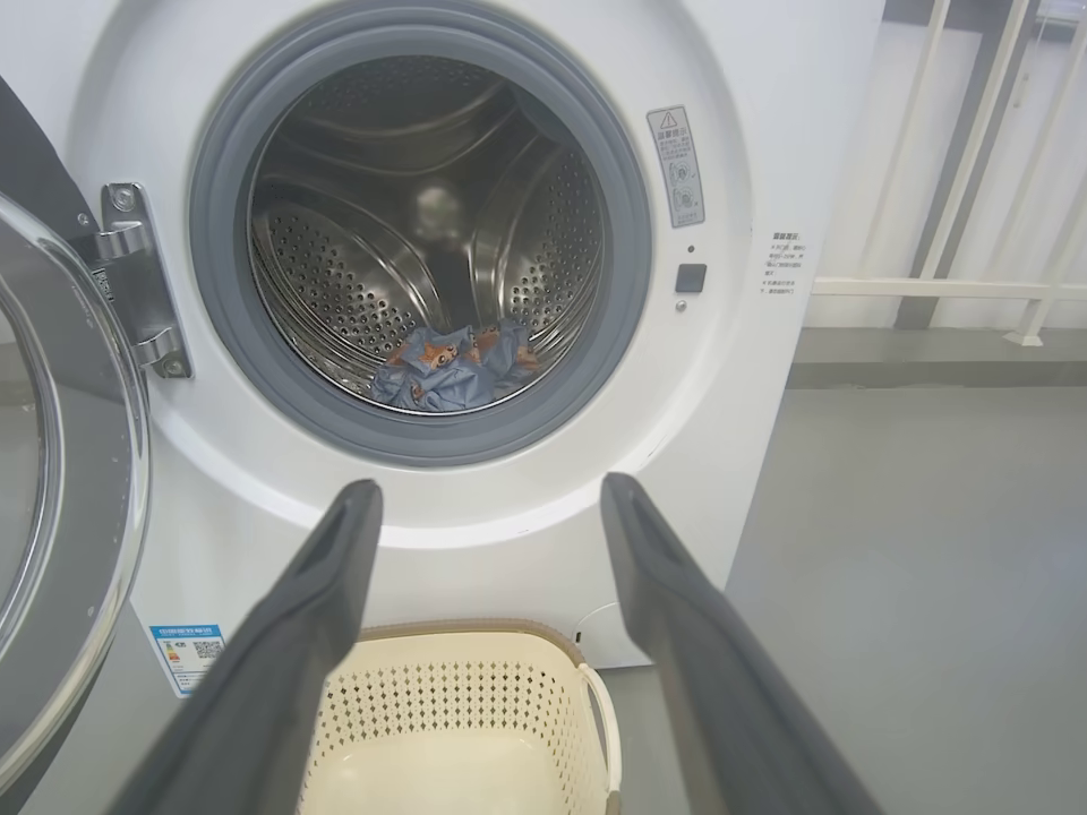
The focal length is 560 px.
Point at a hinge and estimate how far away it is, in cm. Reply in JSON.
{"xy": [121, 252], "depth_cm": 33.0}
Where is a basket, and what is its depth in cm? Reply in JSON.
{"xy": [458, 722], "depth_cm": 54.0}
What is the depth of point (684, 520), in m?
0.491
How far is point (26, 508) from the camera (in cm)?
27.2
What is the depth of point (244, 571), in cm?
47.8
